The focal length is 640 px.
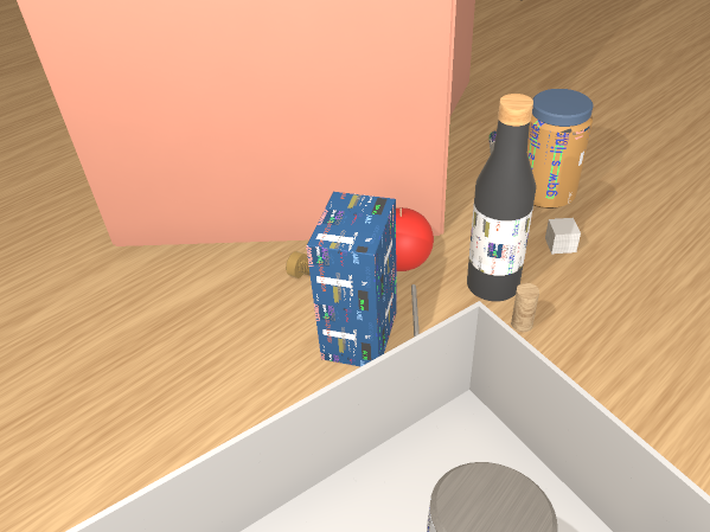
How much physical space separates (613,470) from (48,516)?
47.3cm

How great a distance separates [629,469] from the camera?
47.2cm

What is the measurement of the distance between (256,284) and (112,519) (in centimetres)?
36.4

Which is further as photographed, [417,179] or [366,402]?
[417,179]

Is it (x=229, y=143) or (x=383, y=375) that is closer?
(x=383, y=375)

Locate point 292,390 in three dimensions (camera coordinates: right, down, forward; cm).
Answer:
(-6.3, 12.5, 64.8)

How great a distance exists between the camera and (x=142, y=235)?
2.685 feet

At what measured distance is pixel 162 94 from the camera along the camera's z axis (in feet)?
2.251

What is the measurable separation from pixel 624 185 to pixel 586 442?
1.576 ft

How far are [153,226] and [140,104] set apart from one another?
171 mm

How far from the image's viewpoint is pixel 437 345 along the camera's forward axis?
553 millimetres

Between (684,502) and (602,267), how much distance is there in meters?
0.364

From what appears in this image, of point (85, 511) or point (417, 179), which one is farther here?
point (417, 179)

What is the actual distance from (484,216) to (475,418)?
201mm

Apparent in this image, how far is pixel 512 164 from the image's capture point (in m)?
0.618

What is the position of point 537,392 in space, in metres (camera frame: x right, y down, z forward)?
(0.151, 0.105, 0.534)

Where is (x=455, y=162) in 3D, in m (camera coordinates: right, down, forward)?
(0.146, -0.149, 0.935)

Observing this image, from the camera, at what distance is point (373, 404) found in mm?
548

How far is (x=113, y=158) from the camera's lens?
74.1cm

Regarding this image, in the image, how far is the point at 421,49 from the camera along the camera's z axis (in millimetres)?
651

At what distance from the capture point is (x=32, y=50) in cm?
132.1
